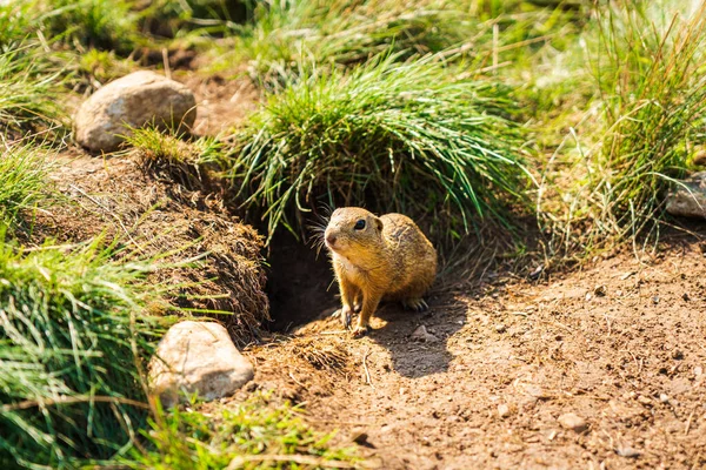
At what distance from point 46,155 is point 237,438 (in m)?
2.27

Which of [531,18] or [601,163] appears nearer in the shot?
[601,163]

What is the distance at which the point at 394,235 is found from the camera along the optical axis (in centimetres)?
470

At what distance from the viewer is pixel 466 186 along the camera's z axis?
5.12 m

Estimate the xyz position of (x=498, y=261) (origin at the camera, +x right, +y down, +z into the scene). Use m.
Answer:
(1.05, 0.19, 5.11)

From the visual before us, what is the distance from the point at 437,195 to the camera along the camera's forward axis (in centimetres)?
530

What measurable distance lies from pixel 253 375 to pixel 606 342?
200 centimetres

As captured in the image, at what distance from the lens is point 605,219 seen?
4.96 metres

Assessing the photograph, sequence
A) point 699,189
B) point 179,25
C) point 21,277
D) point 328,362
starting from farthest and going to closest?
point 179,25, point 699,189, point 328,362, point 21,277

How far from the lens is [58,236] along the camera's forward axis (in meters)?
3.93

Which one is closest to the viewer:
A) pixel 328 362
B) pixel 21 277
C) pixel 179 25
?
pixel 21 277

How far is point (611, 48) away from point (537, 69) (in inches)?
47.6

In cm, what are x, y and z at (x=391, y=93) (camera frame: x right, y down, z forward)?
(28, -102, 512)

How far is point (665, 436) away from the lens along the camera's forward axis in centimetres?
338

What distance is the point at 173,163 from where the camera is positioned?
4.78 metres

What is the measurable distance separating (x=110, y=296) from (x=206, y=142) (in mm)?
2095

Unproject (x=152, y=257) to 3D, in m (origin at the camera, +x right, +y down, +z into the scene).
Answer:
(-1.10, 0.13, 3.88)

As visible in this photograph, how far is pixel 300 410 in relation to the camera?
10.8 ft

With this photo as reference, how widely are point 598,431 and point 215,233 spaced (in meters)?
2.56

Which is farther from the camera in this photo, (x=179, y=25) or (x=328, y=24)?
(x=179, y=25)

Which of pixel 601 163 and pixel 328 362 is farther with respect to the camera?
pixel 601 163

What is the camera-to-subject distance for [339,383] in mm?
3816

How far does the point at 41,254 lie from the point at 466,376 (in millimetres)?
2234
